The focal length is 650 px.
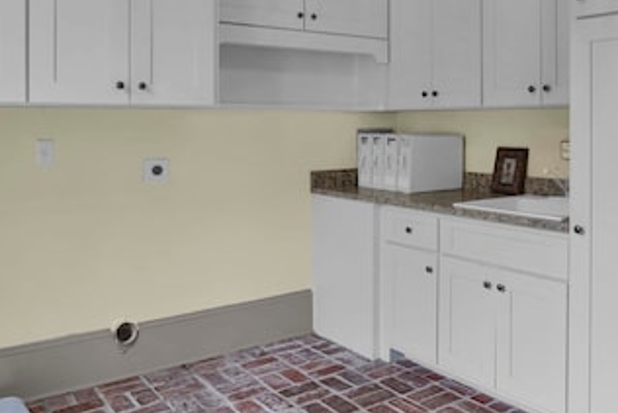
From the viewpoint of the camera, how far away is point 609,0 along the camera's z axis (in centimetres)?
214

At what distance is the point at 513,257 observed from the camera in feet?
8.72

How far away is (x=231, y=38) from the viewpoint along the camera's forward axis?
3318 millimetres

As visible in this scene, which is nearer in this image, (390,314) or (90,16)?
(90,16)

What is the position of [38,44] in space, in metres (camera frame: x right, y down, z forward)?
(-1.07, -0.66, 2.77)

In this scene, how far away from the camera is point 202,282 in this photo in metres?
3.75

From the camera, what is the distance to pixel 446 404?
3013mm

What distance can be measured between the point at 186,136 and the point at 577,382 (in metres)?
2.30

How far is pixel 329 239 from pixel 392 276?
57 centimetres

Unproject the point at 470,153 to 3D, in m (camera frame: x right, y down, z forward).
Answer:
(0.97, -0.31, 3.78)

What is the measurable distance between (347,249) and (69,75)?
1665 mm

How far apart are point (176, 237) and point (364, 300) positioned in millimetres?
1053

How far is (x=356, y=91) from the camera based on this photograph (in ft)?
13.3

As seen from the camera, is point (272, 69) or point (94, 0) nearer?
point (94, 0)

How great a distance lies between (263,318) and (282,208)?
63 centimetres

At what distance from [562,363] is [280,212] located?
1.94 metres

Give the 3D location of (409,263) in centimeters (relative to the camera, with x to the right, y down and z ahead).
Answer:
(52, 28, 327)

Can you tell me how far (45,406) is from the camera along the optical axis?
3302 millimetres

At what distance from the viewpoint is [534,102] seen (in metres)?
2.87

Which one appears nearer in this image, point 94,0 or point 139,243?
point 94,0

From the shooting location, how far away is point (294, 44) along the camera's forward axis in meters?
3.50
